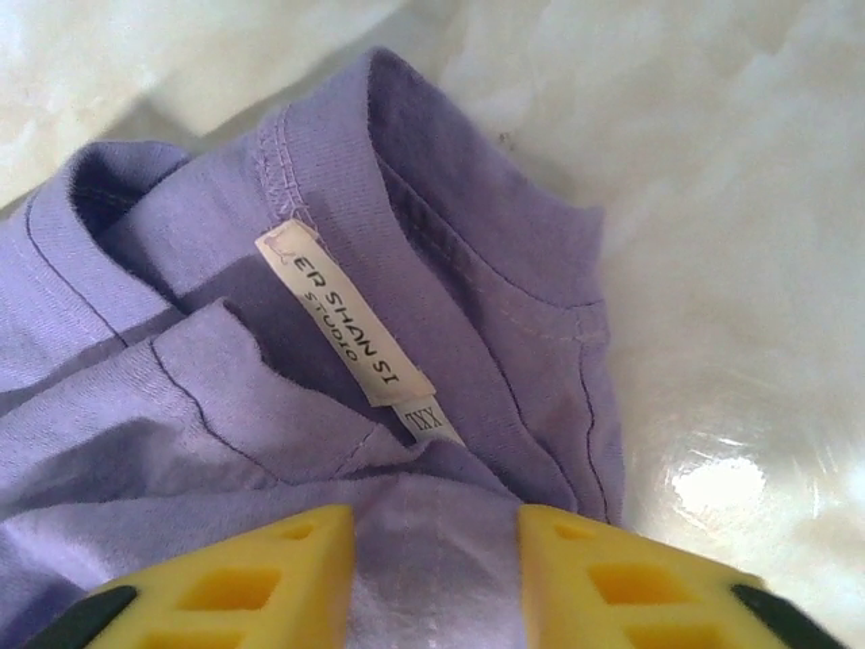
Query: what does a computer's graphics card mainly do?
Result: it mainly renders images and video so they can be shown on a screen.
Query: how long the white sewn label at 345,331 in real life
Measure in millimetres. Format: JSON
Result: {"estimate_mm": 39}
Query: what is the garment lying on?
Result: it's lying on a shiny, cream-coloured marbled surface.
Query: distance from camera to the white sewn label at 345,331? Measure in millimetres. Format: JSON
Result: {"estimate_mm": 96}
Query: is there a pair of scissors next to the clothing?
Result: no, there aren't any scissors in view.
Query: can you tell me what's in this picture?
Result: a crumpled purple garment with sewn-in neck labels lies on a glossy cream surface, with two yellow gripper fingers reaching in from the bottom edge.
